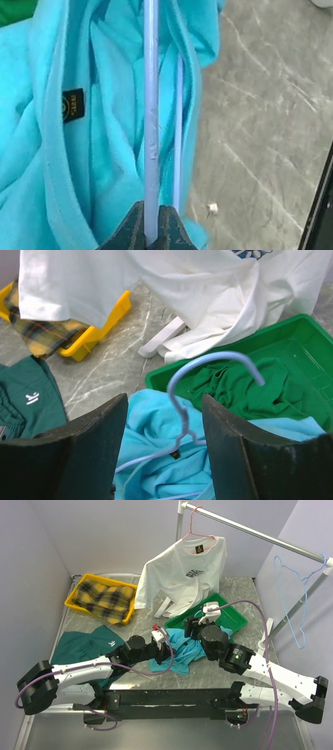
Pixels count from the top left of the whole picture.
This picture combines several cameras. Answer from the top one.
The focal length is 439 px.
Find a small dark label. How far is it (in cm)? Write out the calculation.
Pixel: (74, 104)
Edge pixels: (72, 90), (74, 120)
Apparent size = sqrt((74 - 72)^2 + (120 - 90)^2) = 30 px
Real size ≈ 1.5 cm
Distance from the camera = focal length * real size / apparent size = 439 * 1.5 / 30 = 21.9 cm
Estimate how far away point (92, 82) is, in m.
0.223
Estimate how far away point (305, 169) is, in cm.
36.8
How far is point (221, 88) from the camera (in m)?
0.382
